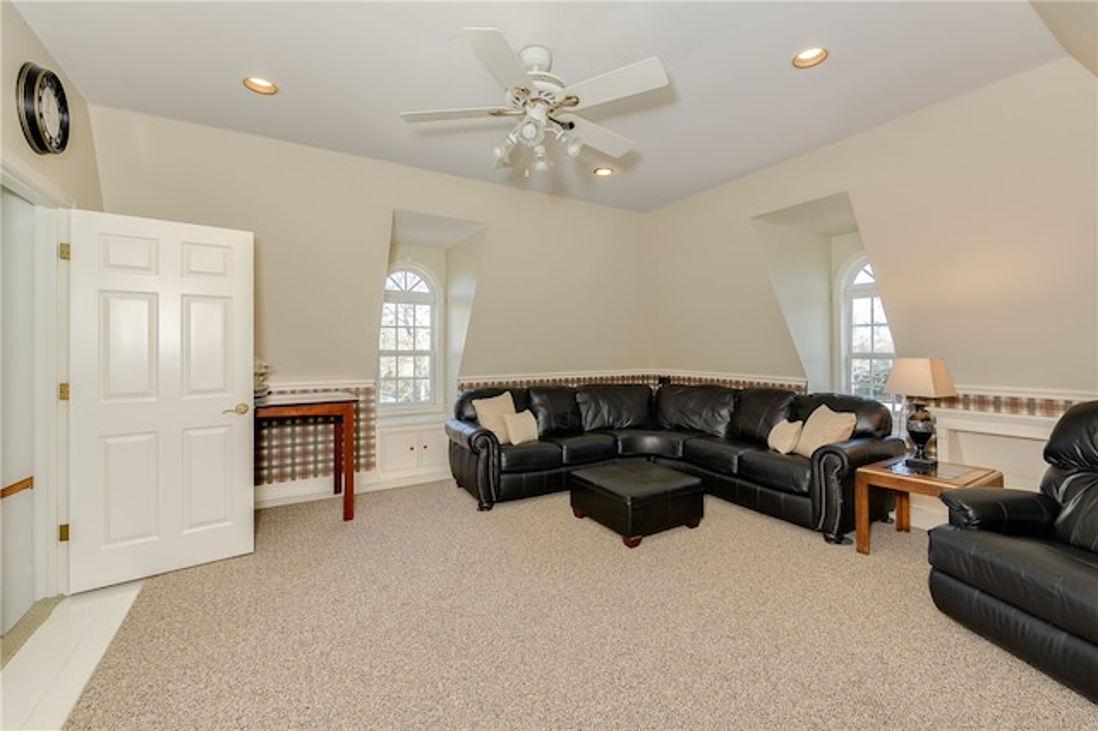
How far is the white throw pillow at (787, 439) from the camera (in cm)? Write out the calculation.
Opposite edges: (767, 437), (800, 437)
Actual size ≈ 27.0 cm
Size in the image = 800 - 767 = 33 px
Focal length ≈ 470 px
Depth = focal length · actual size / size in the image = 470 · 27.0 / 33 = 384.5 cm
